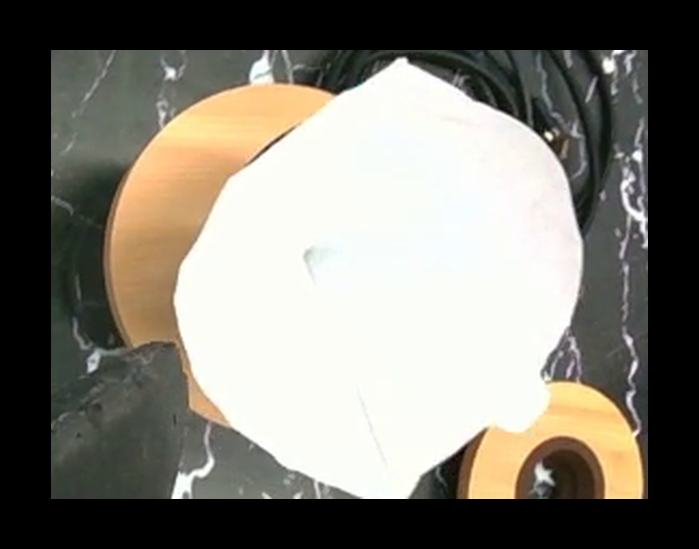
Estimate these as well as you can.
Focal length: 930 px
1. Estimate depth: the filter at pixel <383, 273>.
24 cm
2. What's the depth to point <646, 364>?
57 cm
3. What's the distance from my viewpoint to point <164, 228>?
30 cm
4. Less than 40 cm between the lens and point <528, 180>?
yes
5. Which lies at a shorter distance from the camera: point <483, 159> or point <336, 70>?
point <483, 159>
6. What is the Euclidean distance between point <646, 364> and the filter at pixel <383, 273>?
38 cm
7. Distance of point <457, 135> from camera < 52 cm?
yes
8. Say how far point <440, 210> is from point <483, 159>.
2 cm
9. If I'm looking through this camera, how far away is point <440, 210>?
24 cm
